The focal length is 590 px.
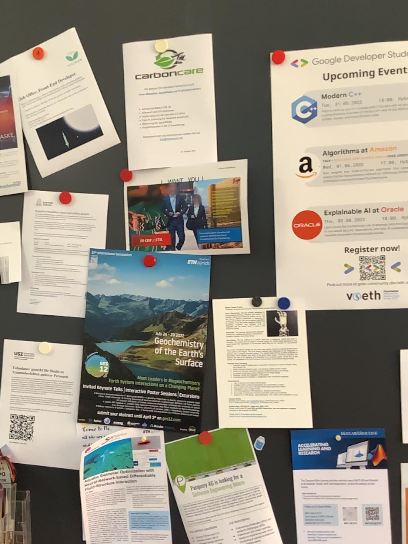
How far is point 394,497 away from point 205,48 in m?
1.09

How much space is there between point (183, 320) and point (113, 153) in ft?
1.39

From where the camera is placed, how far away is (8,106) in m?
1.42

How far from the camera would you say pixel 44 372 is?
1410 millimetres

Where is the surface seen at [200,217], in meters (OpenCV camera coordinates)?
(-0.01, -0.12, 1.34)

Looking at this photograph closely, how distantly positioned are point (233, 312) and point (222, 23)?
0.66 meters

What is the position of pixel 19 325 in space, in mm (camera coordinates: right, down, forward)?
(-448, 131, 1420)

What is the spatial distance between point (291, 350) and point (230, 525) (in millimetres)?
422

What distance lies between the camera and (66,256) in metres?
1.41

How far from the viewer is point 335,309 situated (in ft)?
4.37

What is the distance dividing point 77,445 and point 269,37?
1046 millimetres

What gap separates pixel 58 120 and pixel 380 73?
0.74m

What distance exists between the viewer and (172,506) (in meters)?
1.37

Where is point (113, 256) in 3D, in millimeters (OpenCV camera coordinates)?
(-213, -37, 1393)

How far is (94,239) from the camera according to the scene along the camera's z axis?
140 cm

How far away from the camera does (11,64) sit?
142 centimetres

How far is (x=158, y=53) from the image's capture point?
1.38 meters

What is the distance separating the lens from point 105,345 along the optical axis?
1.39 meters
